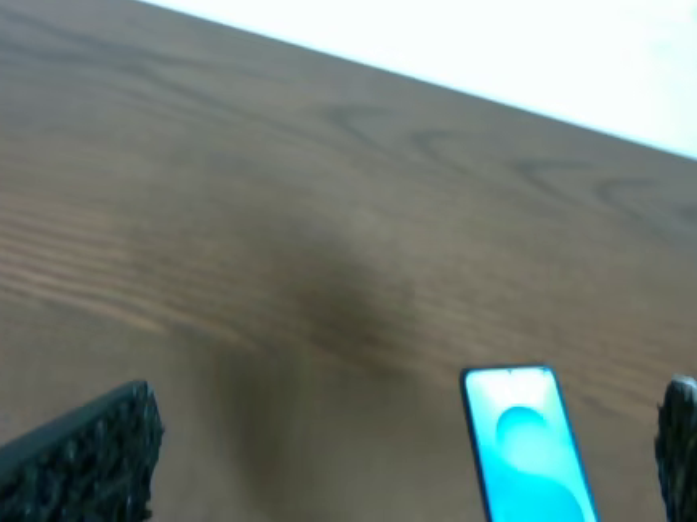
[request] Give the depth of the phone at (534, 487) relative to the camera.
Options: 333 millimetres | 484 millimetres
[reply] 333 millimetres
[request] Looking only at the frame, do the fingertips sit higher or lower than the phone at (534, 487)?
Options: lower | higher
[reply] higher
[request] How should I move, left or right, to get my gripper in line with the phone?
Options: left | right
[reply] right
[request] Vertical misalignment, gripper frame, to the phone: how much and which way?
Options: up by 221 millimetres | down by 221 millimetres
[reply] down by 221 millimetres
